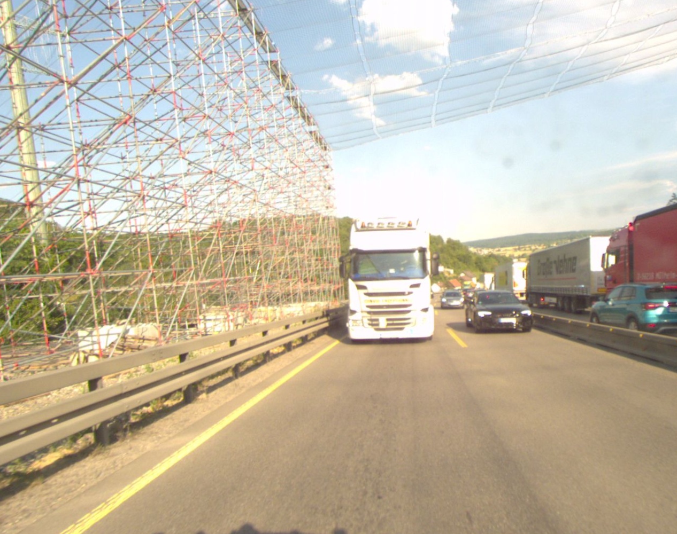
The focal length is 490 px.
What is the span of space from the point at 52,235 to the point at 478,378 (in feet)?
47.3

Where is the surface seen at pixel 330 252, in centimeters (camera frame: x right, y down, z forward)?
(-39, -122, 4401)

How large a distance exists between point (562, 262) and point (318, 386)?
23.2 meters

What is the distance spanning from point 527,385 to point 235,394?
4.87m

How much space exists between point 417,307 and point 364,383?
19.6ft

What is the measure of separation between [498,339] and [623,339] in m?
4.74

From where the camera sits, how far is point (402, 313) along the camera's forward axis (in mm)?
13314

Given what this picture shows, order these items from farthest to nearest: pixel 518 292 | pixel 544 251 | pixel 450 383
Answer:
pixel 518 292, pixel 544 251, pixel 450 383

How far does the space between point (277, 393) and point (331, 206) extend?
41.8 meters

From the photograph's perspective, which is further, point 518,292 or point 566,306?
point 518,292

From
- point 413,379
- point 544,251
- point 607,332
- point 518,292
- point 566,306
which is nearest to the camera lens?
point 413,379

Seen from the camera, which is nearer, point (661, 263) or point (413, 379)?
point (413, 379)

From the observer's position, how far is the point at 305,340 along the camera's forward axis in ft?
49.4

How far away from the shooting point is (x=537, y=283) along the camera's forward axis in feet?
110

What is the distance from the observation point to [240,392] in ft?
27.8

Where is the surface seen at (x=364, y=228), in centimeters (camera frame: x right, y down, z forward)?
(82, -104, 1375)

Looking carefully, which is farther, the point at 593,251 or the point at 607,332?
the point at 593,251

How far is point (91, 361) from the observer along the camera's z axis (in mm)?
12867

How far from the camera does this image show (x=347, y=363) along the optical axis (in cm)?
1117

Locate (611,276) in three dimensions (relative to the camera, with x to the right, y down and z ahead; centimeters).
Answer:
(1137, 40, 1884)

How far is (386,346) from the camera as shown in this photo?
14.2 meters

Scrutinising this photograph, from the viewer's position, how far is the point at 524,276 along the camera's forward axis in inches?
1674

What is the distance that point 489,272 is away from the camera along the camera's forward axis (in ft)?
244
